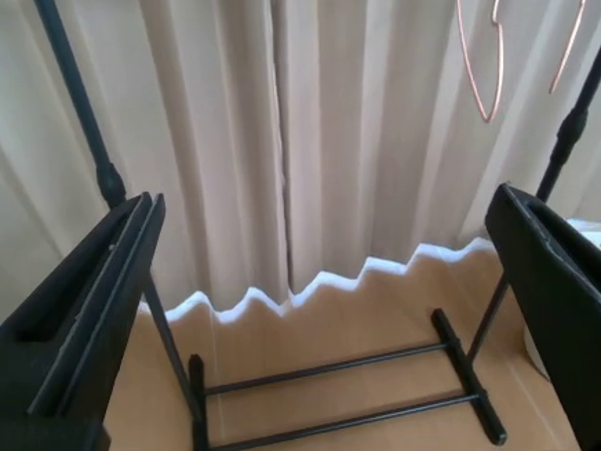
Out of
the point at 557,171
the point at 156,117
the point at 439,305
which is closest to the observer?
the point at 557,171

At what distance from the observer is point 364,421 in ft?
3.89

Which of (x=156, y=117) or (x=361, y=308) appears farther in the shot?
(x=361, y=308)

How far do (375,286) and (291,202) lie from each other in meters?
0.51

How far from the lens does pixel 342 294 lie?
58.60 inches

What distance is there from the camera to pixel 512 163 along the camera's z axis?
4.515 feet

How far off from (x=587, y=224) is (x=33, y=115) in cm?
178.7

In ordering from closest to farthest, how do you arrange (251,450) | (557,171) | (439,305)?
(557,171) → (251,450) → (439,305)

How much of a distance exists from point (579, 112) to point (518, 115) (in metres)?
0.56

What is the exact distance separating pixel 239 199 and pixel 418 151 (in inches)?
19.29

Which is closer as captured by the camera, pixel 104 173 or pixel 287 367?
pixel 104 173

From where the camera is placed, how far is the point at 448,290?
149.6 centimetres

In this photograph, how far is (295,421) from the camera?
3.931 ft

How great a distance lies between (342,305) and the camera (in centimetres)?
145.7

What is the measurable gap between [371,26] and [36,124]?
72.8cm

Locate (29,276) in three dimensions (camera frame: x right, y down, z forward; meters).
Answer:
(-0.757, 0.142, 1.247)

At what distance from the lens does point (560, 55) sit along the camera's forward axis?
112.2 centimetres

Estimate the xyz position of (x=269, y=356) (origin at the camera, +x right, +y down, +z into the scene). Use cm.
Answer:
(-9.1, 38.5, 133.4)

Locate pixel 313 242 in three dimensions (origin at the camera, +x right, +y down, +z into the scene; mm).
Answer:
(39, 48, 1365)

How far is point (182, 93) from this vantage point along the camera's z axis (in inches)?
36.59

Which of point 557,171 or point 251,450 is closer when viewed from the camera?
point 557,171

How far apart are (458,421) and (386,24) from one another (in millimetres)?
996

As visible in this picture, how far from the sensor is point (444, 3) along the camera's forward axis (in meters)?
0.94
